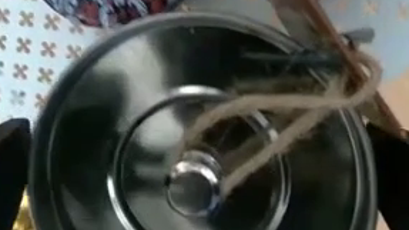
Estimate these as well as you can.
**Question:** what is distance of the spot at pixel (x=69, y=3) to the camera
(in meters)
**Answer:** 0.15 meters

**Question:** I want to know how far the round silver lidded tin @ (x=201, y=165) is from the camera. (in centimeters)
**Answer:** 9 centimeters

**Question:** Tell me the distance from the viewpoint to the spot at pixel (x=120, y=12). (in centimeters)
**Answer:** 14 centimeters

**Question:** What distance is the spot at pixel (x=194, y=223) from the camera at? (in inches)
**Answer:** 4 inches

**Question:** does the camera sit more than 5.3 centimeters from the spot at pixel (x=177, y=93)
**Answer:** yes

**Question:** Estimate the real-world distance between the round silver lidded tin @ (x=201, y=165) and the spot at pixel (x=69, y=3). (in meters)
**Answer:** 0.08 meters

